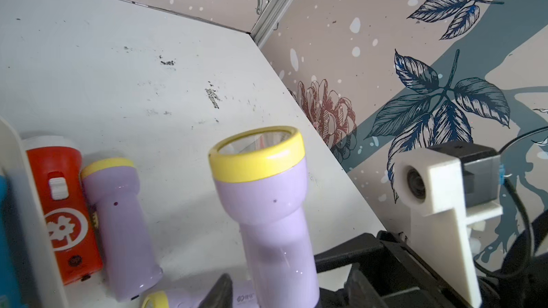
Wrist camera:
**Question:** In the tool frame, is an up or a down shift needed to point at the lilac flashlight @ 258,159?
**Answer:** up

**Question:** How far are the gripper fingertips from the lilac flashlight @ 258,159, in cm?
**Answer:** 4.9 centimeters

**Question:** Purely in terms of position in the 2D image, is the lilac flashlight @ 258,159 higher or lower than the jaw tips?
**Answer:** higher

